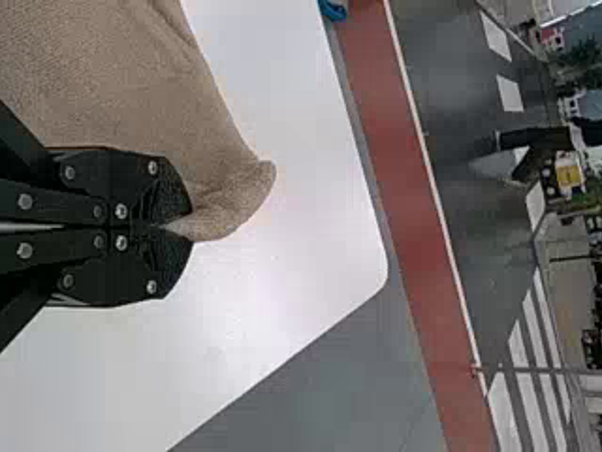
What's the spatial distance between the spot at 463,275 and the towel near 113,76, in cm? Approximately 330.7 centimetres.
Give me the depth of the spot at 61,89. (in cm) Somewhere near 28.4 centimetres.
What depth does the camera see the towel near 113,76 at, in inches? Depth: 12.2 inches.
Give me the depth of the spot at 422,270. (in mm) Roughly 2614 millimetres.
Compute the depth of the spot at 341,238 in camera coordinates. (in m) That's 0.509 metres.
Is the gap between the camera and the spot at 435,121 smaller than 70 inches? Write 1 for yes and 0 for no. 0
